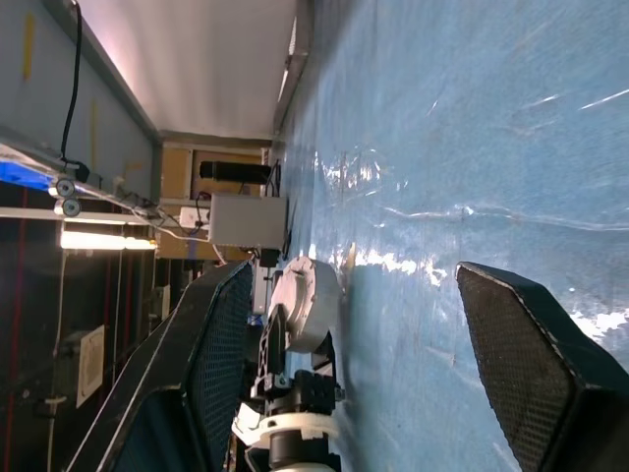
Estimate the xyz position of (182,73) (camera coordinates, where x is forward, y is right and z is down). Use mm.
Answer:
(991, -333, -431)

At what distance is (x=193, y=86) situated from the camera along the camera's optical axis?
1.059 metres

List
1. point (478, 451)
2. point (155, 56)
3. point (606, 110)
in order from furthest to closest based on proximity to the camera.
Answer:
point (155, 56), point (478, 451), point (606, 110)

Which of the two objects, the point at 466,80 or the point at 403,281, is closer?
the point at 466,80

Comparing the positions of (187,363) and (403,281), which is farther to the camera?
(403,281)

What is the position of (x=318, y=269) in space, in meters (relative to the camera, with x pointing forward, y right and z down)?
(0.357, 0.007, 0.027)

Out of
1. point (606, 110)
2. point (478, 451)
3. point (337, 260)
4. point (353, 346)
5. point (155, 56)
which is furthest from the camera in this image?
point (155, 56)

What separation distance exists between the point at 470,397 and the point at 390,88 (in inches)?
8.83

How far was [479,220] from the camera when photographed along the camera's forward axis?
17.7 cm

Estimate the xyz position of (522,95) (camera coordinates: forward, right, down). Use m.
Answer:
(0.154, 0.084, -0.058)

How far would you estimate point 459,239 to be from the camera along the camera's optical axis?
0.627ft

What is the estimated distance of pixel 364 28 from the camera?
0.382 m

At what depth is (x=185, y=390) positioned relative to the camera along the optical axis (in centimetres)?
6.0

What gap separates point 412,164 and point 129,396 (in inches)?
8.84

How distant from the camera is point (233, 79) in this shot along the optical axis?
102.7 centimetres

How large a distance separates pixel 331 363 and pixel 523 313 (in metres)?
0.313

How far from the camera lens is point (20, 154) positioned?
532 mm

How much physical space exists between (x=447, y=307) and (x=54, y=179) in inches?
27.52

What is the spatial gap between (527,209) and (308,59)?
69.9 centimetres

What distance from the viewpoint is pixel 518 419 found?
7.5 cm

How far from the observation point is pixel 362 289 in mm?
328

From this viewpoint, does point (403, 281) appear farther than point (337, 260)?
No

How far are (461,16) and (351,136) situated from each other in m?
0.197
